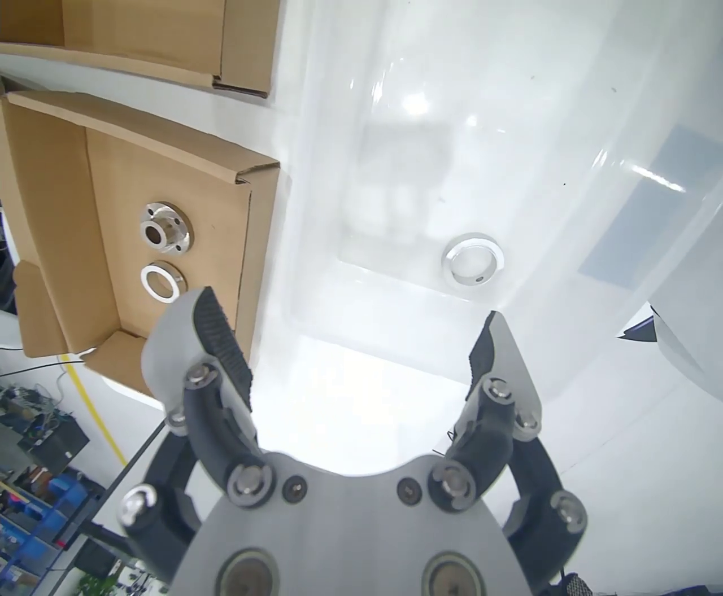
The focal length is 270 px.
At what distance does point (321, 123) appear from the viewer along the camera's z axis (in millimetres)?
204

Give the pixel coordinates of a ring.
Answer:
[162,281]

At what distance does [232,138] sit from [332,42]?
0.107 metres

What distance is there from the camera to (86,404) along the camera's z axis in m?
2.245

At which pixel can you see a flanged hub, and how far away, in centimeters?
[165, 224], 25.9 centimeters

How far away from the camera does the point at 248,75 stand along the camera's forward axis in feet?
0.542

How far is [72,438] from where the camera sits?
2.533 metres

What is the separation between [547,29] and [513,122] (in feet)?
0.182

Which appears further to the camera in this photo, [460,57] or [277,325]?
[277,325]

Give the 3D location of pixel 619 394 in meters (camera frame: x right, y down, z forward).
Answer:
(1.212, 0.421, 1.144)

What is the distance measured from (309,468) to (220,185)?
0.846 ft

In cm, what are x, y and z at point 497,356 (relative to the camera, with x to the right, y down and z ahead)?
(5.2, 2.0, 9.6)

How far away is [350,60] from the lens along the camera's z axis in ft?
0.588

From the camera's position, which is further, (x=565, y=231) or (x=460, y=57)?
(x=565, y=231)

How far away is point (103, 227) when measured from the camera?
11.67 inches

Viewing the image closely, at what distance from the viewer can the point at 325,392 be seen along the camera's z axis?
373 mm

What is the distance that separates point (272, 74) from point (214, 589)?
0.267 metres

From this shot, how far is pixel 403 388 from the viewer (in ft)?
1.117

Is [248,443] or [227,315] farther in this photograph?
[227,315]
